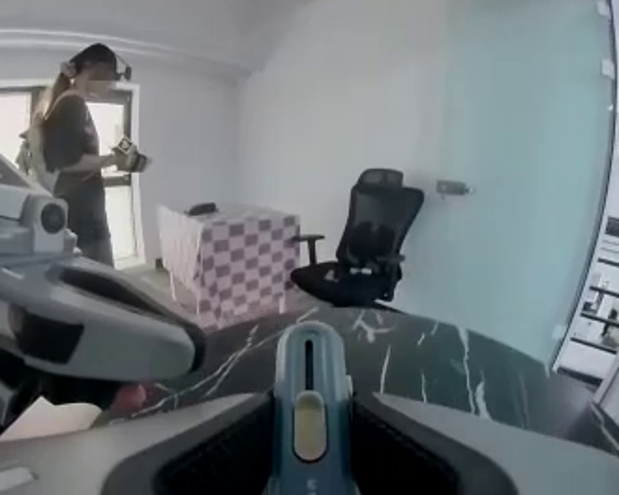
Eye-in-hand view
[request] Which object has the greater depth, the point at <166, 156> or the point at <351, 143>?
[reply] the point at <166, 156>
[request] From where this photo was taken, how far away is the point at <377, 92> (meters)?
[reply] 1.9 m
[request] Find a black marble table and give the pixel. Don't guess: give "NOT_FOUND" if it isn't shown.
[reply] <469, 355>
